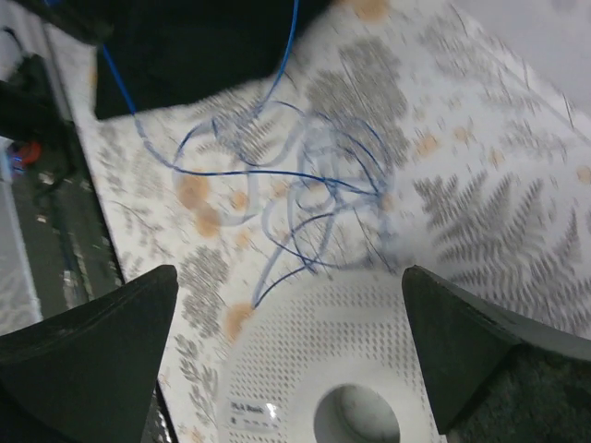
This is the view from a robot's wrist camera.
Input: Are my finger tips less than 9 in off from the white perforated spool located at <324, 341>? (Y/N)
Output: Y.
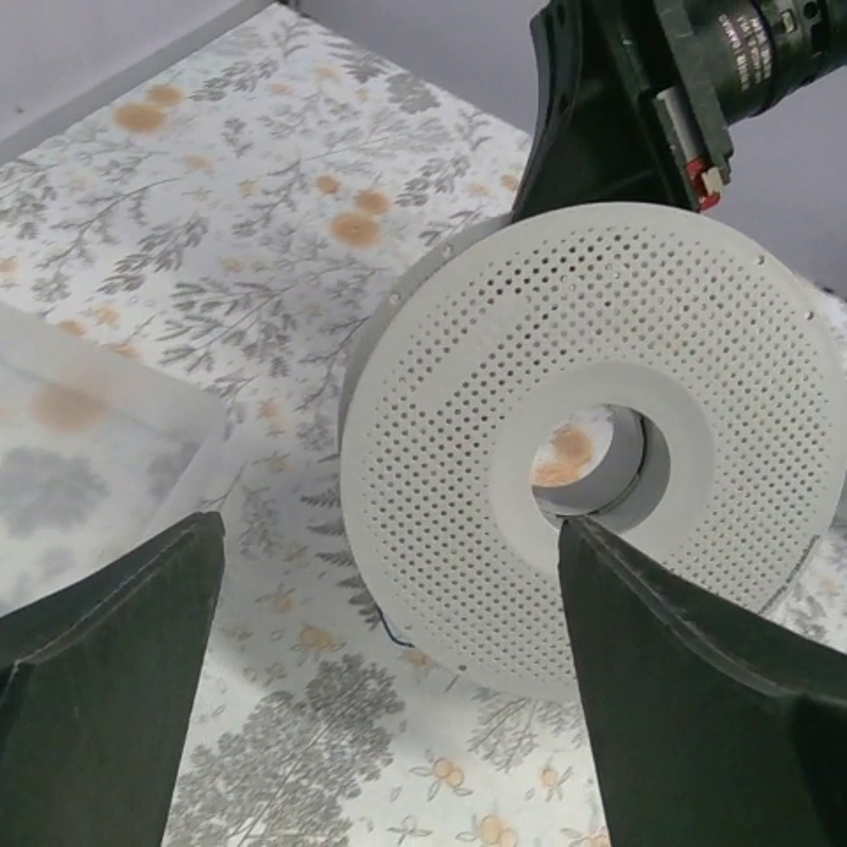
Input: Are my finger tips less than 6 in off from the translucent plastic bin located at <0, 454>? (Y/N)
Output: N.
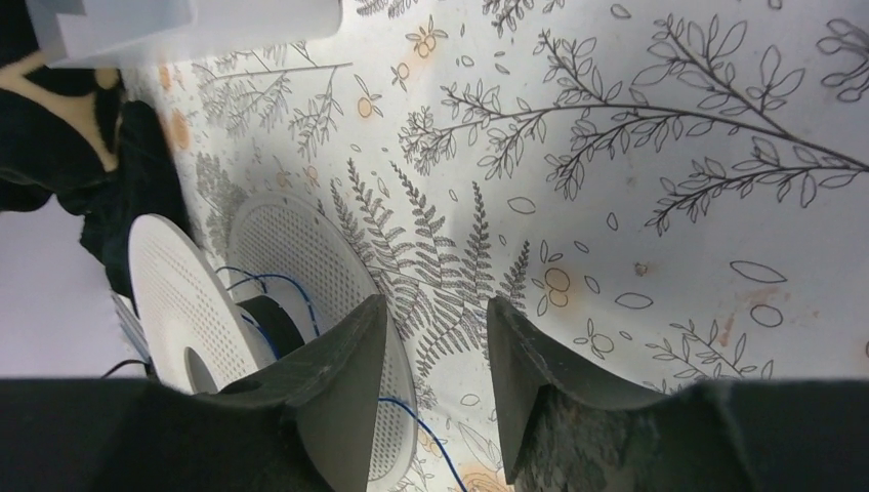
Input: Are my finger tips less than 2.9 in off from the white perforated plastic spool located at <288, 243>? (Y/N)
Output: N.
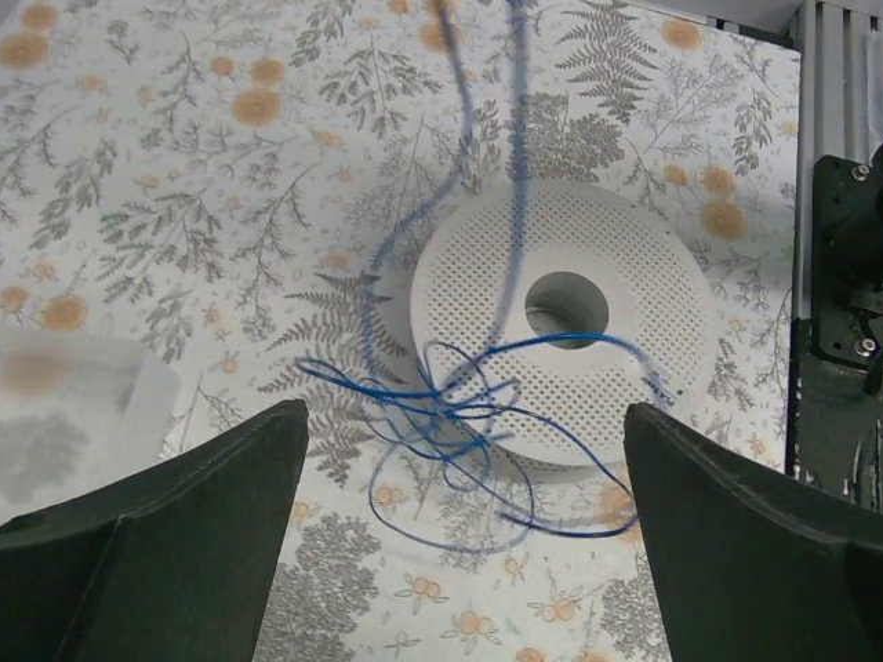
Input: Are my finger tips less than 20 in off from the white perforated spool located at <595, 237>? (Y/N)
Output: Y.
